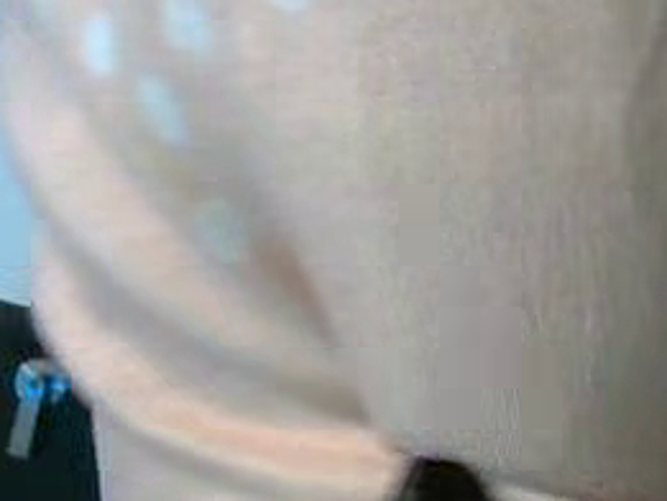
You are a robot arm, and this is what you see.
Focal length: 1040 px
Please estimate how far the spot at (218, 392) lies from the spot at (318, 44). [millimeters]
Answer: 59 millimeters
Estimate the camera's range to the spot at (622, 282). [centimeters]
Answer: 6.3 centimeters
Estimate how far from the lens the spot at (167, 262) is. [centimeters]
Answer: 11.1 centimeters
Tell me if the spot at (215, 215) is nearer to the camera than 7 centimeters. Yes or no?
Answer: no
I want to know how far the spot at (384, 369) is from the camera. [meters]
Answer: 0.082 meters
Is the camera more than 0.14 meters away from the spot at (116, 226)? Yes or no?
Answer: no
